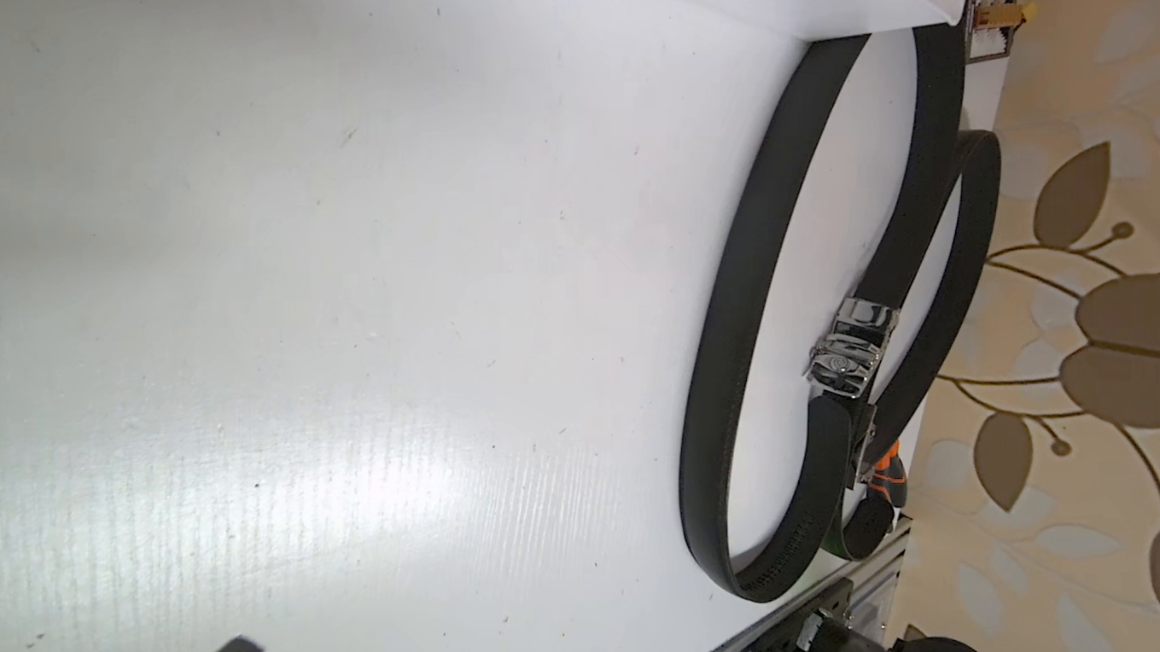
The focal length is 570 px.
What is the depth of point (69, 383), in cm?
15.1
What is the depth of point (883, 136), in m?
0.45
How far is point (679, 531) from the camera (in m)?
0.37
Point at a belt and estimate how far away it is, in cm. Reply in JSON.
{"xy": [855, 431], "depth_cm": 44.7}
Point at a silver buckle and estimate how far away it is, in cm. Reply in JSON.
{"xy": [849, 350], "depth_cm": 43.7}
